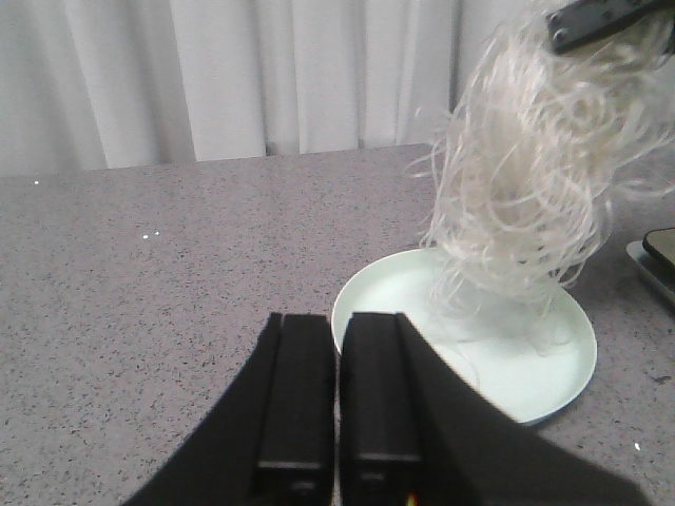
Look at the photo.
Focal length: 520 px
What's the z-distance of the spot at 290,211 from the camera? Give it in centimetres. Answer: About 56.7 cm
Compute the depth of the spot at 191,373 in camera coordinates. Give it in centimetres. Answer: About 37.1 cm
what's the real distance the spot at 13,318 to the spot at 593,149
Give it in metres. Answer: About 0.450 m
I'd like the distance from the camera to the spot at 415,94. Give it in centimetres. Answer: About 67.6 cm
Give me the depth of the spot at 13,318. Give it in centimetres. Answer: About 43.0 cm
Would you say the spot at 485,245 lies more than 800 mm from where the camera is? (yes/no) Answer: No
